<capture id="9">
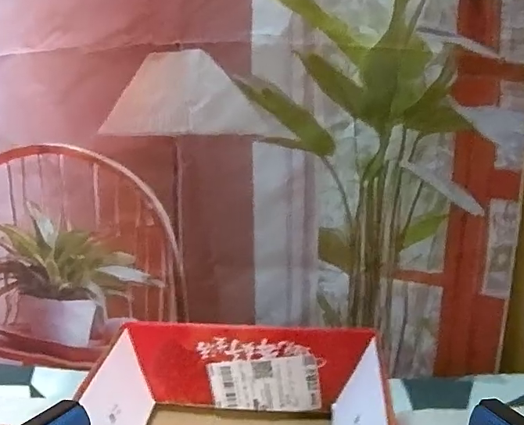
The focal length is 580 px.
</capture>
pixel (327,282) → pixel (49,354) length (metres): 0.516
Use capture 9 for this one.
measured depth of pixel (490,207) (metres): 0.851
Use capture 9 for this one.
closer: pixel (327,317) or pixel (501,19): pixel (501,19)
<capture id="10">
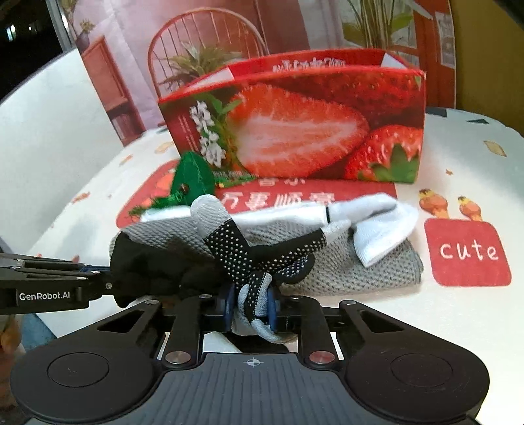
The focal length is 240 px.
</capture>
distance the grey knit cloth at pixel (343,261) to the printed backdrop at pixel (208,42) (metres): 0.728
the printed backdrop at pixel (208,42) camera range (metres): 0.574
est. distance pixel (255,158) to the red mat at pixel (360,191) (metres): 0.132
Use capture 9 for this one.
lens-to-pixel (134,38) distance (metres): 0.853
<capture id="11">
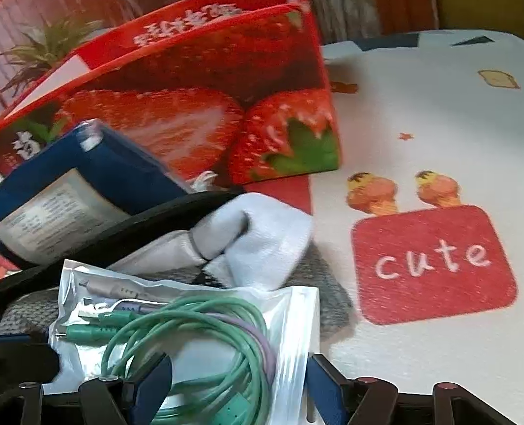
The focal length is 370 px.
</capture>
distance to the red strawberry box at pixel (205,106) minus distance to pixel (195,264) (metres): 0.039
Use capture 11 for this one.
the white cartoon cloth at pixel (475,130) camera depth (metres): 0.279
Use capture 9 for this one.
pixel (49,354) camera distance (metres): 0.996
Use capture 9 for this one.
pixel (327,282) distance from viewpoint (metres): 0.919
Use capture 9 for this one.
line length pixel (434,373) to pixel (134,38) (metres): 0.715
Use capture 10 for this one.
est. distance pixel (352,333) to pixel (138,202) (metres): 0.386
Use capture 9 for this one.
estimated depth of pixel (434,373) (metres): 0.916
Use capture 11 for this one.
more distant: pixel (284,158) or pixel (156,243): pixel (284,158)
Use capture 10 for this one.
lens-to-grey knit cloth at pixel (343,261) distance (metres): 0.181
